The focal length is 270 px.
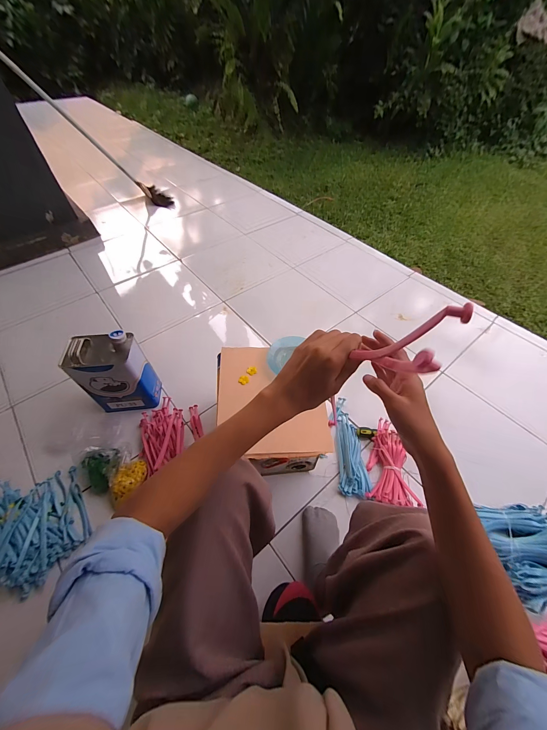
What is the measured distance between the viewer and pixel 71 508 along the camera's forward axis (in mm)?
664

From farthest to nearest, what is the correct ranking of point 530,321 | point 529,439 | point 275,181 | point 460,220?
point 275,181, point 460,220, point 530,321, point 529,439

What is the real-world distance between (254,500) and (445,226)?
2.277m

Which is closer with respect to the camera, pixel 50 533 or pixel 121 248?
pixel 50 533

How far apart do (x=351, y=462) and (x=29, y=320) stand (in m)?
1.227

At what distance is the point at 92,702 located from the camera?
6.18 inches

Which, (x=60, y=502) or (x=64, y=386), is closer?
(x=60, y=502)

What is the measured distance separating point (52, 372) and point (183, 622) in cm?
110.0

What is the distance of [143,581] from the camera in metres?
0.228

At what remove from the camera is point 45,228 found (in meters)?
1.236

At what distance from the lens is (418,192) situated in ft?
7.182

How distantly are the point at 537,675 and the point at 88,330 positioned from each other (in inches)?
55.25

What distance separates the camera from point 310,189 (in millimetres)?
2169

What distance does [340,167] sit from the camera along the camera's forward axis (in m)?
2.374

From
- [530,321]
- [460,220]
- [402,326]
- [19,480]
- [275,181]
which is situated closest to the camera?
[19,480]

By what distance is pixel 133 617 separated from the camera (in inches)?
7.90

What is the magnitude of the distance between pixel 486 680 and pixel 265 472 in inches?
20.11

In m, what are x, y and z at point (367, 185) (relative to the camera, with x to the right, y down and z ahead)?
(0.747, -1.427, 2.170)

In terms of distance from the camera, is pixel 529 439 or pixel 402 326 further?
pixel 402 326

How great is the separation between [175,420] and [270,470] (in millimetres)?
310

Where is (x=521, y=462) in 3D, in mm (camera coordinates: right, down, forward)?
(724, 284, 796)

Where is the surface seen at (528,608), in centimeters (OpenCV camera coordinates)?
(52.8, 50.2, 56.3)

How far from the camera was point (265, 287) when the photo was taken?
1213mm
